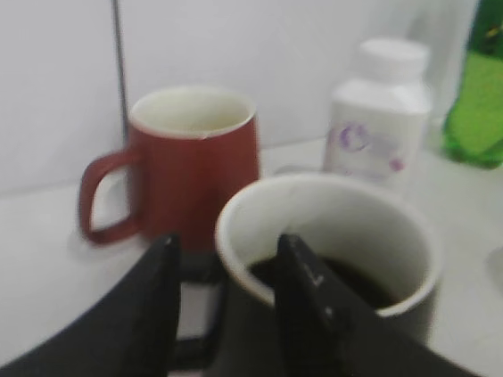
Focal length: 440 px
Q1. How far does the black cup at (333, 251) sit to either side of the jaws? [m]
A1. Right by 0.051 m.

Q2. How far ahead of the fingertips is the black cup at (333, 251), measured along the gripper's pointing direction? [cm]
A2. About 7.6 cm.

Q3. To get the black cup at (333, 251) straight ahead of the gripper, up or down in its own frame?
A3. Down.

